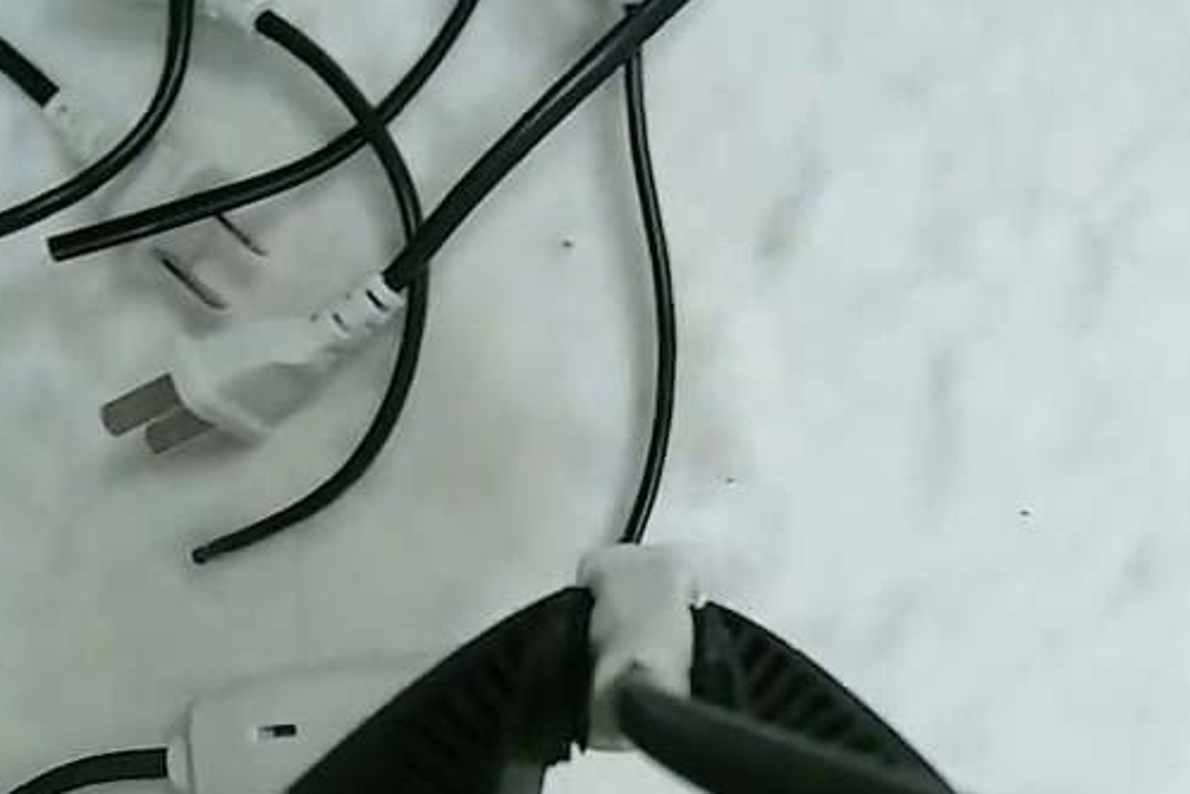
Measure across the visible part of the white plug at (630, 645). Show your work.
Actual size ≈ 1.2 cm
Endpoints: (591, 649), (693, 641)
Size in the image = √((693 - 591)² + (649 - 641)²) = 102 px
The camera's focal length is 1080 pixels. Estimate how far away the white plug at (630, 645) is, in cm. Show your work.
Distance from the camera = focal length · actual size / size in the image = 1080 · 1.2 / 102 = 12.7 cm
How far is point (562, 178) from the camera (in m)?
0.199
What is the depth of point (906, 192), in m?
0.192
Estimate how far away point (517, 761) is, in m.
0.108
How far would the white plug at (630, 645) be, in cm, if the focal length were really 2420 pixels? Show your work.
Distance from the camera = focal length · actual size / size in the image = 2420 · 1.2 / 102 = 28.5 cm
